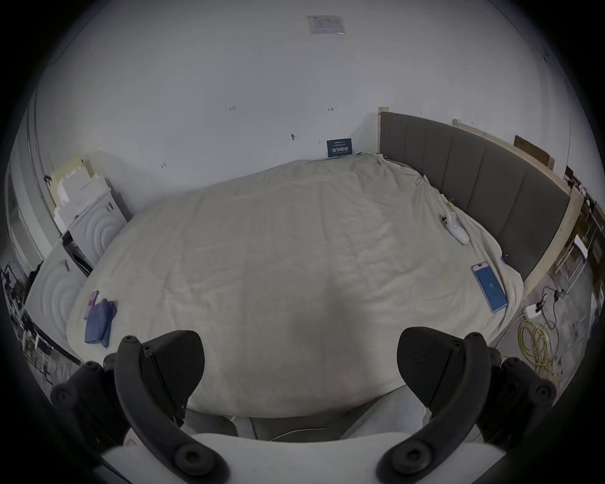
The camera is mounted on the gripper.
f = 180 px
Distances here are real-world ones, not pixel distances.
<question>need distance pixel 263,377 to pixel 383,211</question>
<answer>It comes to 57.3 centimeters.</answer>
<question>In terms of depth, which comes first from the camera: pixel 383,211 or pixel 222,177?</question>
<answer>Pixel 383,211 is the nearer one.</answer>
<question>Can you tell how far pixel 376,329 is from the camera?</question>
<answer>31.3 centimeters or so.</answer>
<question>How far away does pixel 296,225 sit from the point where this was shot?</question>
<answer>The depth is 58.0 centimeters.</answer>
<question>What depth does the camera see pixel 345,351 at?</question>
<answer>29.4 centimeters, roughly.</answer>
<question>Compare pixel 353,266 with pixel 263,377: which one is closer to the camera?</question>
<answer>Closer: pixel 263,377</answer>
